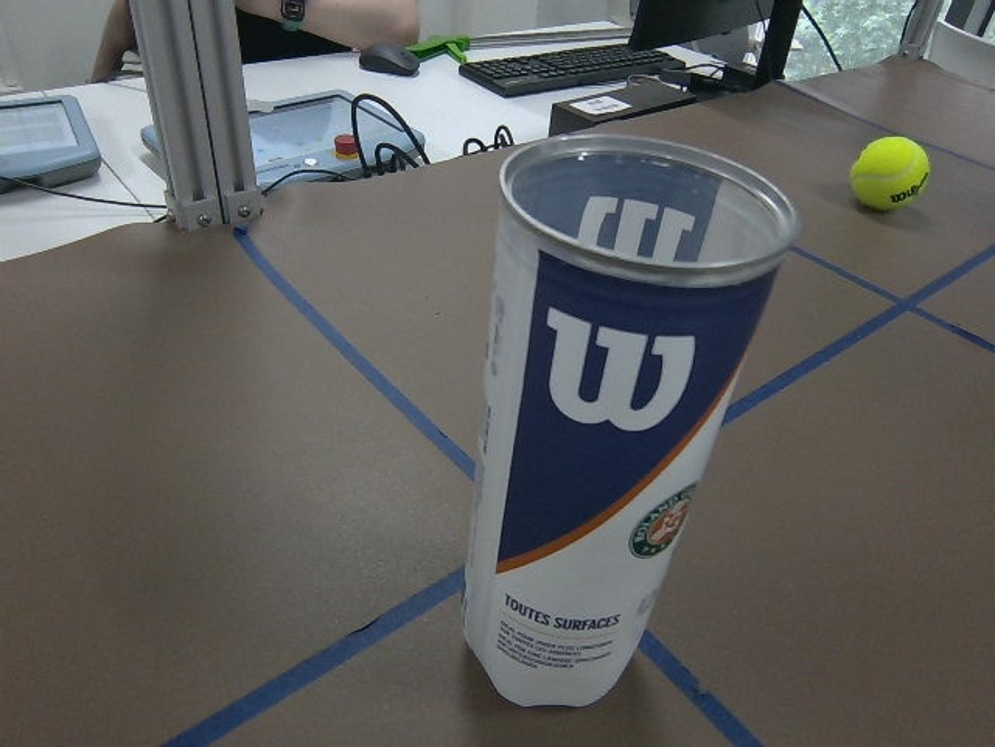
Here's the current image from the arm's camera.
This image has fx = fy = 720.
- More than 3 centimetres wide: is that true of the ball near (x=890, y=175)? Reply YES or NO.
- YES
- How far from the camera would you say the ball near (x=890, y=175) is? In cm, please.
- 67.1 centimetres
